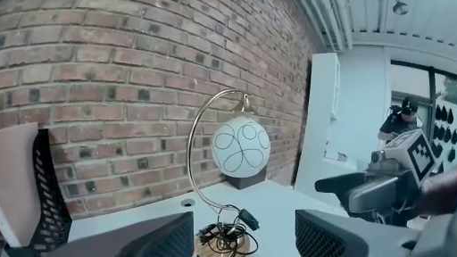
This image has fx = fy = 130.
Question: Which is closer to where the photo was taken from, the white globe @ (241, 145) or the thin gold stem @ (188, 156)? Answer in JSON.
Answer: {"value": "thin gold stem"}

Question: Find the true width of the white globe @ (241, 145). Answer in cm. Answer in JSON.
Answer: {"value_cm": 11.8}

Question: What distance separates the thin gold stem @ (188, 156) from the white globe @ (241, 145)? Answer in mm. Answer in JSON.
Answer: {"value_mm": 95}

